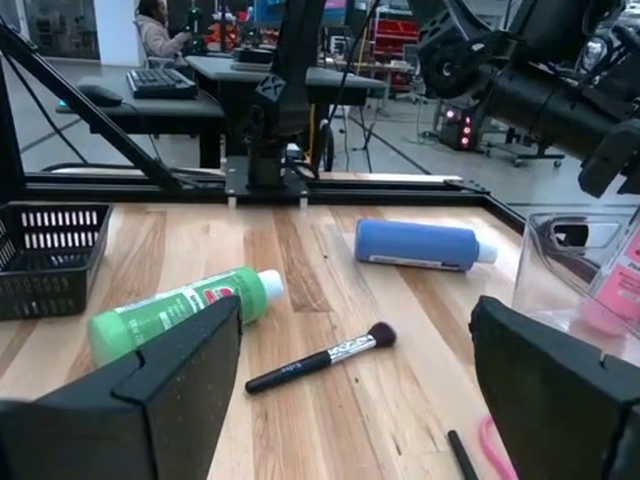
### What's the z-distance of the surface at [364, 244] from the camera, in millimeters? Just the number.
500

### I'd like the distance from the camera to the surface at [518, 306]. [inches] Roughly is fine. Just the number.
17

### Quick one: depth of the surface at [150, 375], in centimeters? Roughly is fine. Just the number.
7

